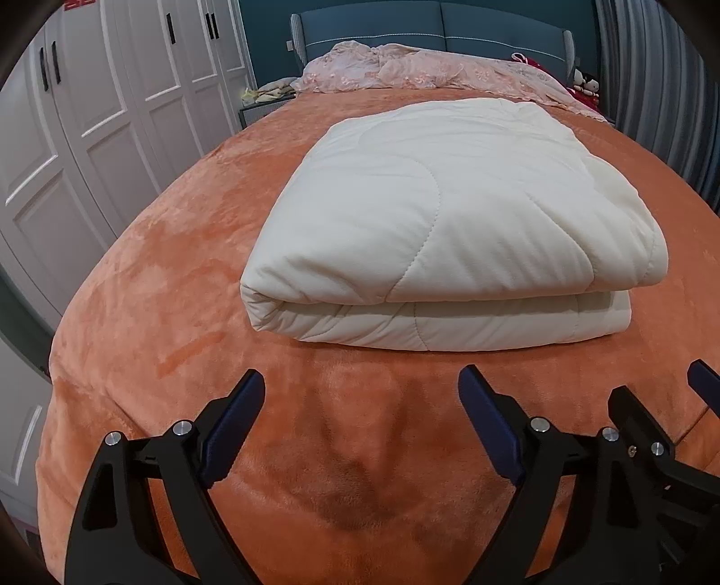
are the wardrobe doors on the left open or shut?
shut
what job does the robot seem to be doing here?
It seems to be folding a white quilt.
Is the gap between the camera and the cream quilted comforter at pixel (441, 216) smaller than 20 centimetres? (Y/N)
Y
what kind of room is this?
It's a bedroom with a large bed, wardrobes and curtains.
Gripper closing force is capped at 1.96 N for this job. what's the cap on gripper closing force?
1.96 N
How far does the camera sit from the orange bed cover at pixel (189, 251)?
about 27.8 centimetres
